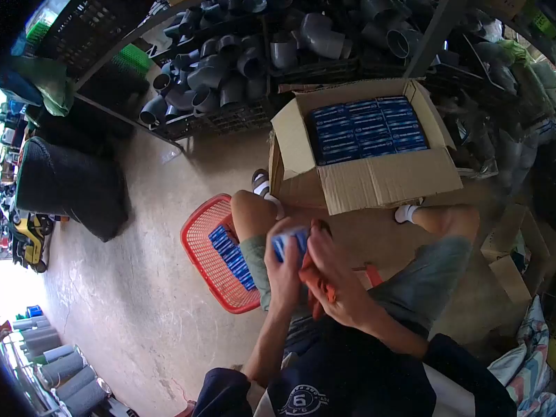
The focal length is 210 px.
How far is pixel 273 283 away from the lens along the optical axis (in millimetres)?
335

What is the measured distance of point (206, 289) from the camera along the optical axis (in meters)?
1.060

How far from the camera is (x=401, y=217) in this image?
0.822 metres

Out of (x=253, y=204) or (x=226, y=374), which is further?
(x=253, y=204)

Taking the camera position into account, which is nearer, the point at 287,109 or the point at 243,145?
the point at 287,109

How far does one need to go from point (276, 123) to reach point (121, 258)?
4.929ft

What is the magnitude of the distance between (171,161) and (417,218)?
1328 mm

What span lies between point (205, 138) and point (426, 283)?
4.040ft

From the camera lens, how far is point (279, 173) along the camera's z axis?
2.221 ft

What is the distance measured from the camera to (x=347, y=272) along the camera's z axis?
0.295m

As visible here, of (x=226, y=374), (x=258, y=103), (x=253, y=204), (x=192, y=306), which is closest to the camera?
(x=226, y=374)

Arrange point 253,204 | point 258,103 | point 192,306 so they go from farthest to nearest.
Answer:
1. point 192,306
2. point 258,103
3. point 253,204

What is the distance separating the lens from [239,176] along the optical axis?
110.1cm

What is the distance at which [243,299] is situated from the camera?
34.53 inches

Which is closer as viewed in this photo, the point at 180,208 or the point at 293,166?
the point at 293,166

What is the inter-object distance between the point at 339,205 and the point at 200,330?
1103mm

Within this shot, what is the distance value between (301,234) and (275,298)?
11.4 cm

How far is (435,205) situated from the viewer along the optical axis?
23.66 inches

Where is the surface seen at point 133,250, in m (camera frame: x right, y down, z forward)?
(-1.020, 0.280, 1.219)

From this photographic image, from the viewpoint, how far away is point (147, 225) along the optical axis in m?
1.186

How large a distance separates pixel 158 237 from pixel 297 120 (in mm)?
1094

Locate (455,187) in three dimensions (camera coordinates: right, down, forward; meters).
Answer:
(0.394, -0.050, 0.352)

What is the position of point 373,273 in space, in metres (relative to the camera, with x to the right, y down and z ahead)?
(0.374, 0.257, 0.753)
